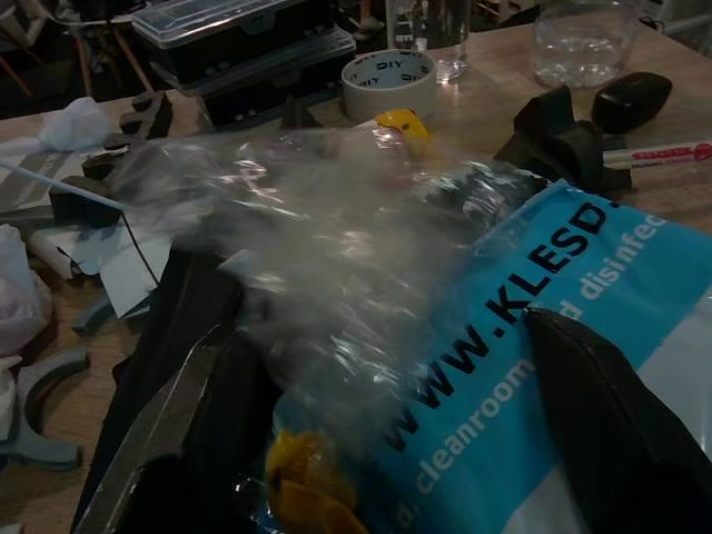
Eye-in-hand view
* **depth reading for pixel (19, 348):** 25.6 centimetres.
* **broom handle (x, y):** No broom handle visible.
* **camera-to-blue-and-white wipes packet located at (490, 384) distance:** 10.2 centimetres.
